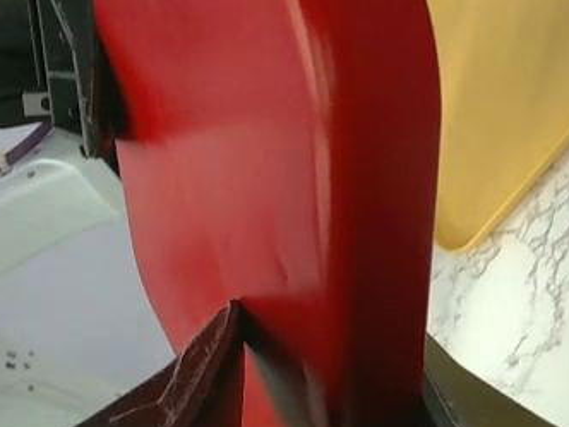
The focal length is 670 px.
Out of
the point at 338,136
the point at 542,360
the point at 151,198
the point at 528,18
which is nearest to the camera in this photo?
the point at 338,136

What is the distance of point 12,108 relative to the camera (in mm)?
372

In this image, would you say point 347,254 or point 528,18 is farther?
point 528,18

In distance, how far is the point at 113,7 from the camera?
193 millimetres

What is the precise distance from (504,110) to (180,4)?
1.158 feet

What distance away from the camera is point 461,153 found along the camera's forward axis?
47.7 centimetres

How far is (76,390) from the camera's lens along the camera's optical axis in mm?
550

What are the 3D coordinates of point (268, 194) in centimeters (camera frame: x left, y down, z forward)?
(0.2, -0.3, 10.8)

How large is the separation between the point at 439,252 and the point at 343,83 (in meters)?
0.429

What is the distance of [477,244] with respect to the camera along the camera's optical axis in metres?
0.452

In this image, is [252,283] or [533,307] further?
[533,307]

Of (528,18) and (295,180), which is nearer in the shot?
(295,180)

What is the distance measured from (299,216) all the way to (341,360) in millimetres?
22

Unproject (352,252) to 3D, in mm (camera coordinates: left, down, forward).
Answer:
(-9, 5, 90)

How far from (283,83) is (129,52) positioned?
11.1 cm

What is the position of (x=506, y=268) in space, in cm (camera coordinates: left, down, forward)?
(-14.4, 3.6, 42.7)

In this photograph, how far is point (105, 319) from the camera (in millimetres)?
929

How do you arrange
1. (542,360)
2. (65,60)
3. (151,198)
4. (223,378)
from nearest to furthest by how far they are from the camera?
1. (223,378)
2. (151,198)
3. (65,60)
4. (542,360)

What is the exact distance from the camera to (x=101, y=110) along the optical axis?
0.710ft

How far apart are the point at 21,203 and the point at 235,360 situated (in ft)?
1.041

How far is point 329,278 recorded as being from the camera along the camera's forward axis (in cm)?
9.3

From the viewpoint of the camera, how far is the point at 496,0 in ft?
1.510

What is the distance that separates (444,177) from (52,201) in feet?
0.891
